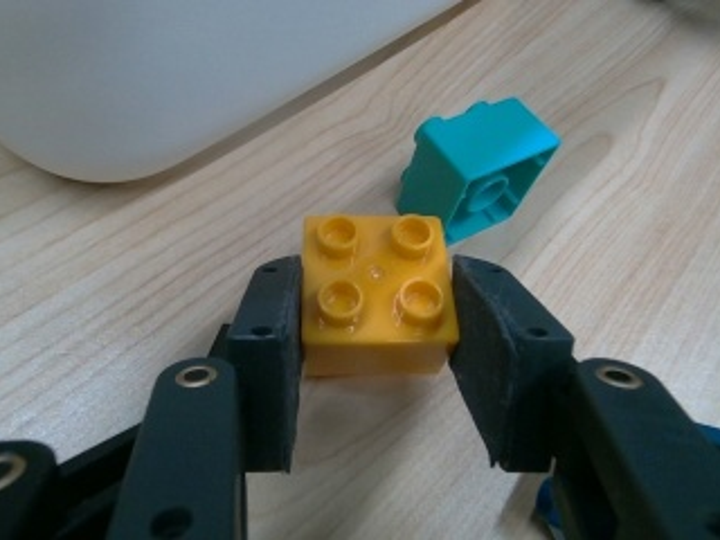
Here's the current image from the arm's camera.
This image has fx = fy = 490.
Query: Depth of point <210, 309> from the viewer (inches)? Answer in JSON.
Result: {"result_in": 4.8}
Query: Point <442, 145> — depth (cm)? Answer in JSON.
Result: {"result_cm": 12.0}
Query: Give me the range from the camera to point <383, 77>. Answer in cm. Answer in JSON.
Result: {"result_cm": 17.9}
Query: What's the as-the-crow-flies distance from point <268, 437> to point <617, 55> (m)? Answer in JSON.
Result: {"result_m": 0.216}
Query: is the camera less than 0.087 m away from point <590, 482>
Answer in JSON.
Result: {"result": true}
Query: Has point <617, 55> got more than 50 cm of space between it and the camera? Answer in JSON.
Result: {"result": false}
